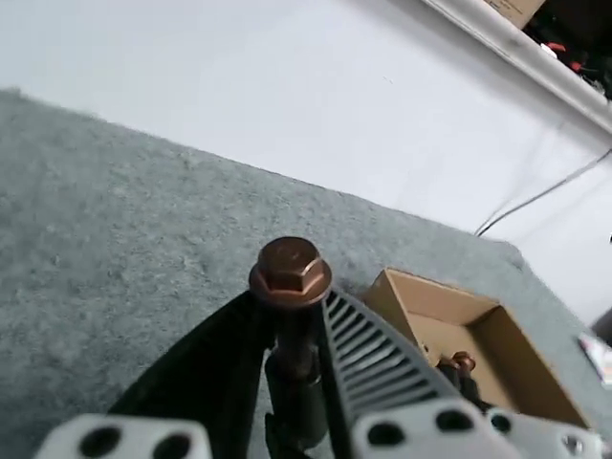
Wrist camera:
How far is the surface at [455, 60] beyond the surface at [287, 324] as seen from the camera? Round it.
Answer: That's about 0.40 meters.
what depth is the surface at [96, 50] at
Round it.
Answer: About 0.39 meters.
In this picture, how far from the camera is the surface at [120, 45]? Round it.
Answer: The surface at [120, 45] sits about 0.40 meters away.
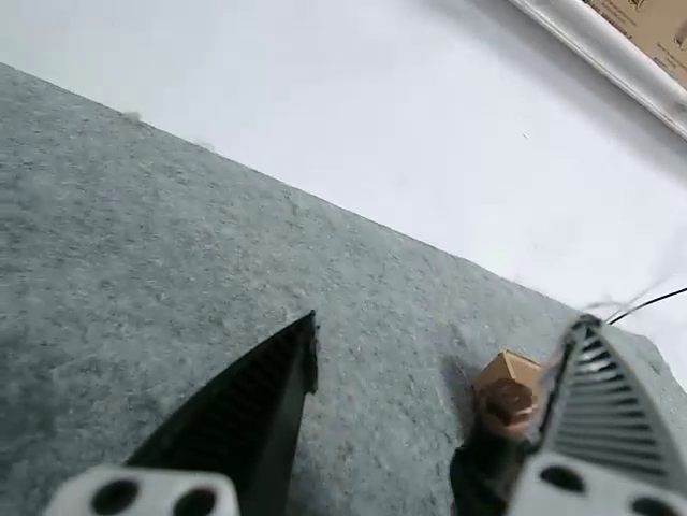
How far is the surface at [76, 332] beyond the surface at [578, 415] as seen from the camera? Round it.
Answer: That's about 0.15 meters.
what depth is the surface at [449, 158] at
Round it.
Answer: About 0.51 meters.
In this picture, how far from the camera is the surface at [604, 499]? Round it.
Answer: The surface at [604, 499] sits about 0.07 meters away.
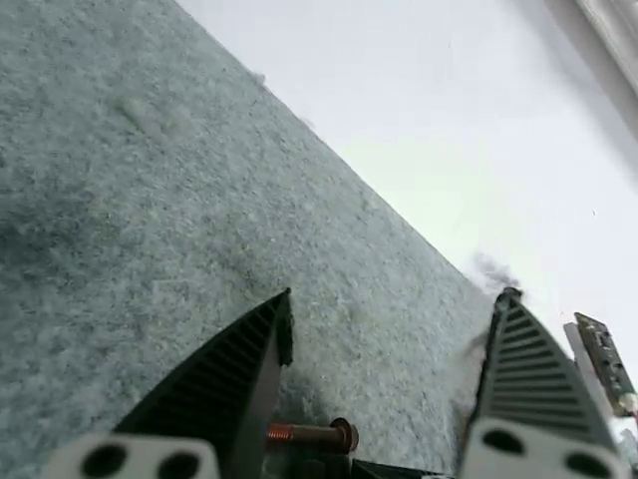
How far is the surface at [567, 241] beyond the surface at [125, 439] as seen from the camera? Round it.
Answer: That's about 0.44 meters.
what depth is the surface at [92, 238] at
Round it.
Answer: About 0.22 meters.
In this picture, how far from the camera is the surface at [156, 462]? Round it.
Answer: The surface at [156, 462] sits about 0.07 meters away.
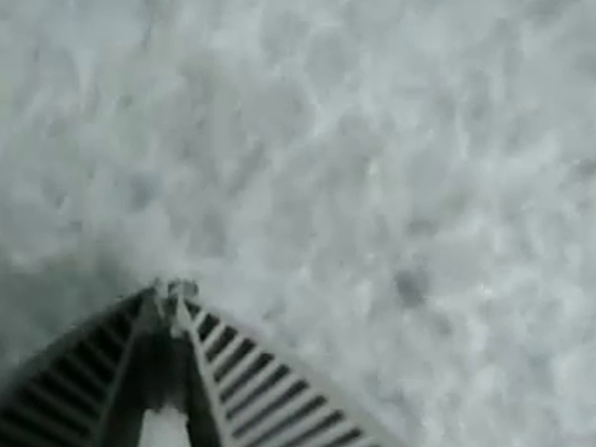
what depth is the surface at [480, 300] at
Round it.
Answer: About 0.14 meters.
In this picture, how far from the camera is the surface at [586, 236]? Round it.
Answer: The surface at [586, 236] sits about 0.14 meters away.
